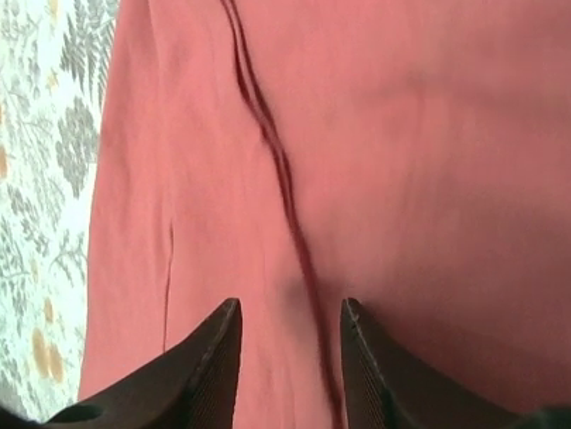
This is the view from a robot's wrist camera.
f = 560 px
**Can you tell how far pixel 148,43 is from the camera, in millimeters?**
about 226 mm

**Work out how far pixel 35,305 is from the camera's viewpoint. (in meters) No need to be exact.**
about 0.43 m

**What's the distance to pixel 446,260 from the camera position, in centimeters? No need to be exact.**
about 13 cm

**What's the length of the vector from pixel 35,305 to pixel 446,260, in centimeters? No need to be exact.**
about 38 cm

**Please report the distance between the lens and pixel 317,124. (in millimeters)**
about 162 mm

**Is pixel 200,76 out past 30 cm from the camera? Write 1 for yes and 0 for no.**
0

